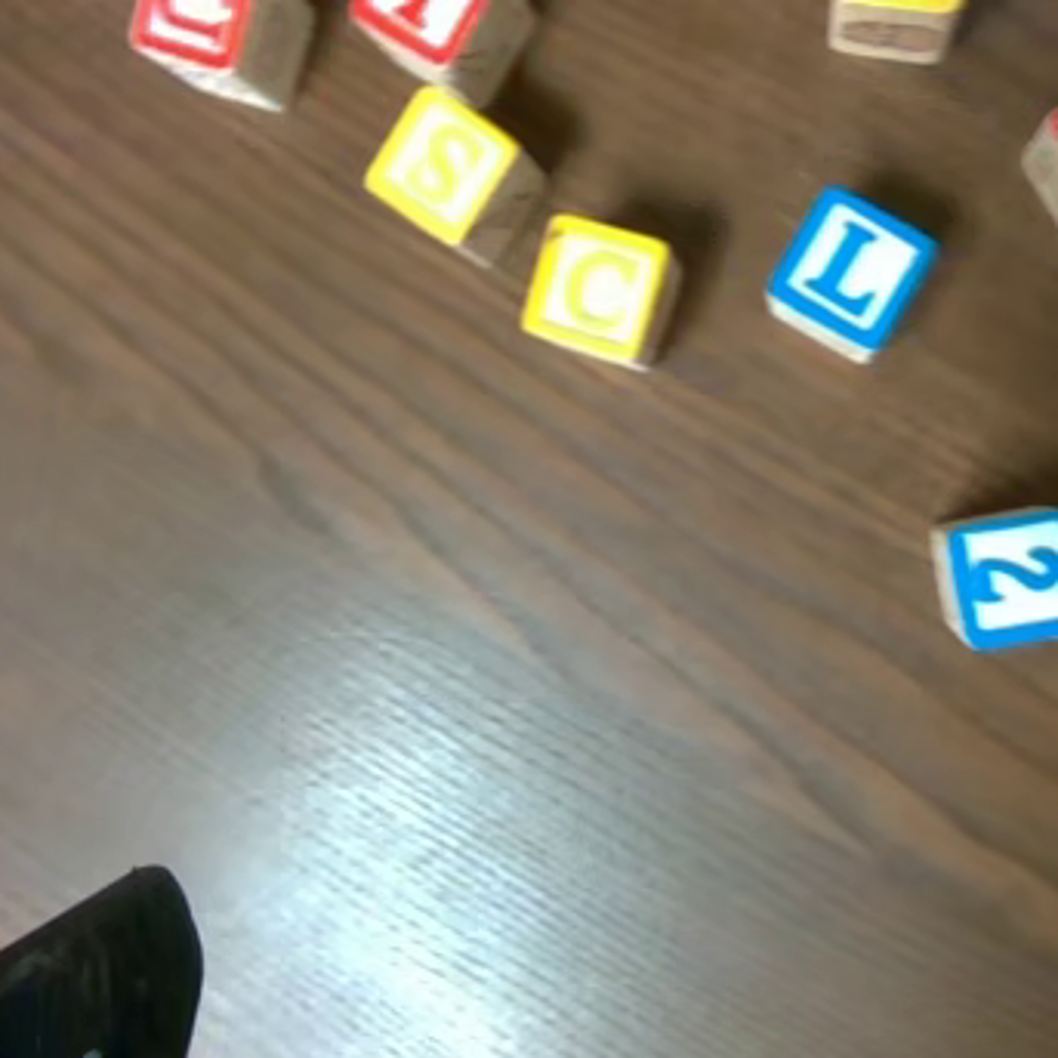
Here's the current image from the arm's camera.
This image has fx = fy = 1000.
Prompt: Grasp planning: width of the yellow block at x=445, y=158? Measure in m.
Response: Best guess: 0.029 meters.

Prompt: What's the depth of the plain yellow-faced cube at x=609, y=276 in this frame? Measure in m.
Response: Looks like 0.245 meters.

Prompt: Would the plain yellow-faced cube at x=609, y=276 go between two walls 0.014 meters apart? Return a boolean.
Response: False

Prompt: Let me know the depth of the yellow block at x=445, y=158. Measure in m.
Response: 0.249 meters from the camera.

